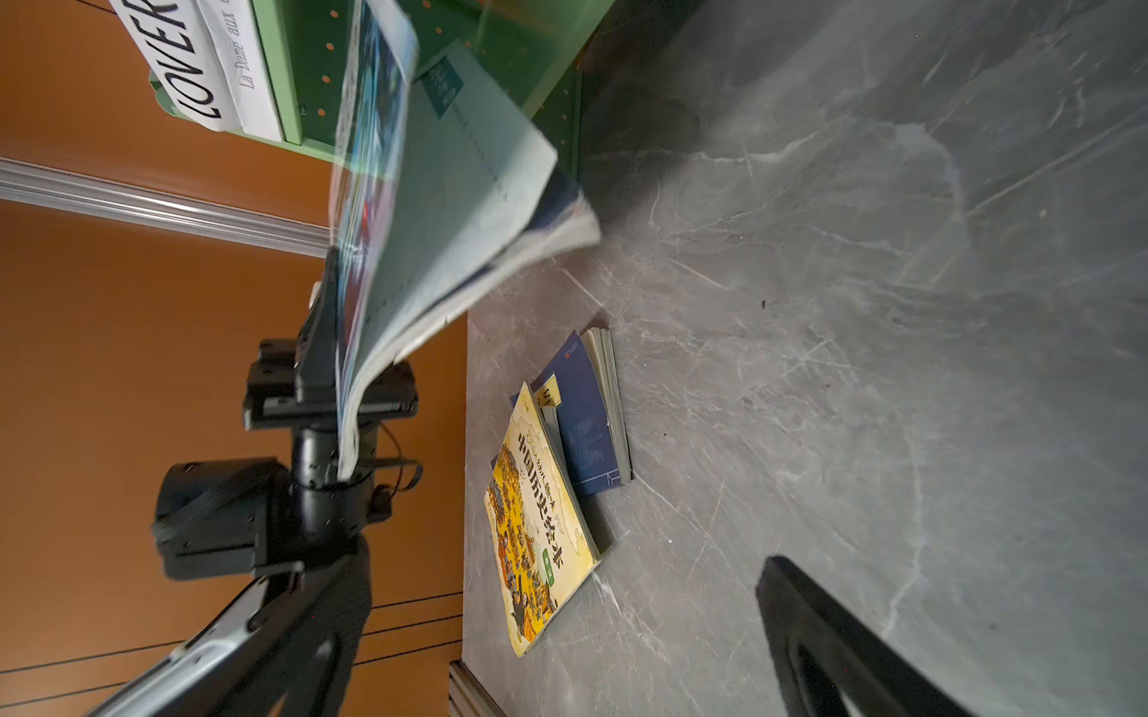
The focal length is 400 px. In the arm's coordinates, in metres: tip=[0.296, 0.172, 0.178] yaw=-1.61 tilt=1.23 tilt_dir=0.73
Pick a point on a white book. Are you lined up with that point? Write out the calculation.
White book: at (165, 25)
Spot straight below the gripper: (903, 529)
Error right in the picture ≈ -0.164 m
Error up in the picture ≈ 0.252 m
Picture right, in the arm's axes = (cos(yaw), sin(yaw)) = (cos(-1.61), sin(-1.61)) = (-0.039, -0.999)
Picture up, in the arm's axes = (-sin(yaw), cos(yaw)) = (0.999, -0.039)
Move = error right · picture right + error up · picture up = -0.164 · (-0.039, -0.999) + 0.252 · (0.999, -0.039) = (0.258, 0.154) m
Target = tip + move = (0.296, 0.172) + (0.258, 0.154) = (0.554, 0.326) m
Length of the move = √(0.258² + 0.154²) = 0.300 m
Lined up (within 0.02 m)? 0.300 ≥ 0.02, so no
